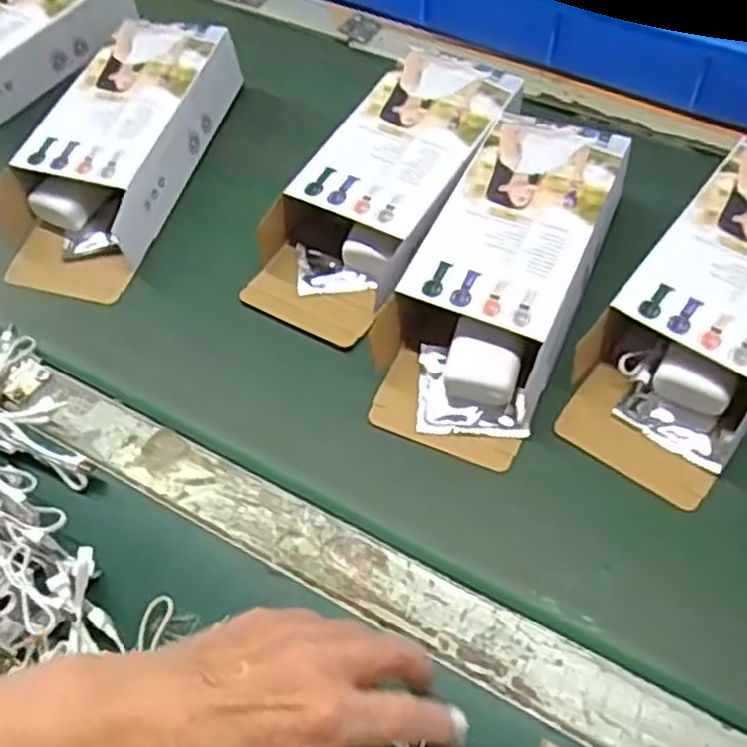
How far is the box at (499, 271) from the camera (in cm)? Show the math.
Edges: (551, 120), (425, 446)
True size ~ 23.3 cm
Size in pixels = sqrt((551 - 425)**2 + (446 - 120)**2) = 350 px
Focal length ~ 780 px
Depth = focal length * true size / size in pixels = 780 * 23.3 / 350 = 51.9 cm
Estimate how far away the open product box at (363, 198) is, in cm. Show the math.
Edges: (465, 58), (287, 324)
True size ~ 23.2 cm
Size in pixels = sqrt((465 - 287)**2 + (324 - 58)**2) = 320 px
Depth = focal length * true size / size in pixels = 780 * 23.2 / 320 = 56.5 cm
